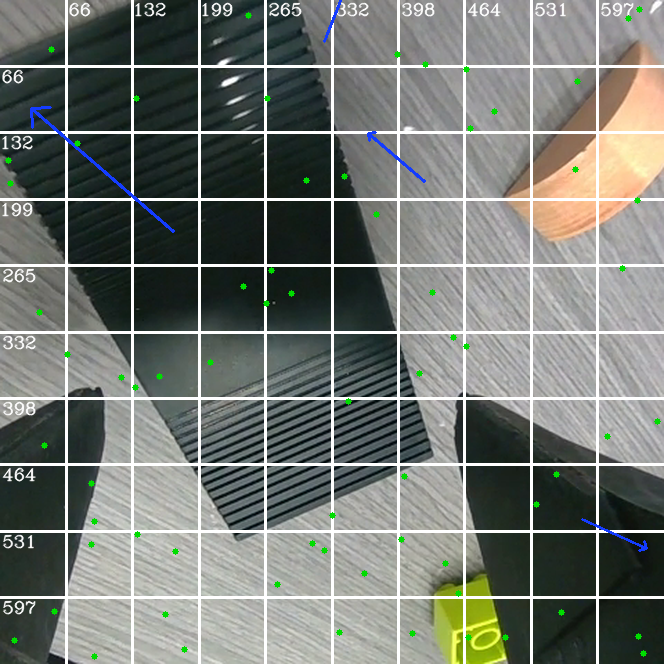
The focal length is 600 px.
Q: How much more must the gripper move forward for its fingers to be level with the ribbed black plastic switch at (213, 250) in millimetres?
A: I'd say 18 millimetres.
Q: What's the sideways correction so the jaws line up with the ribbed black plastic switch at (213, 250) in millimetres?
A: For the ribbed black plastic switch at (213, 250): 14 millimetres left.
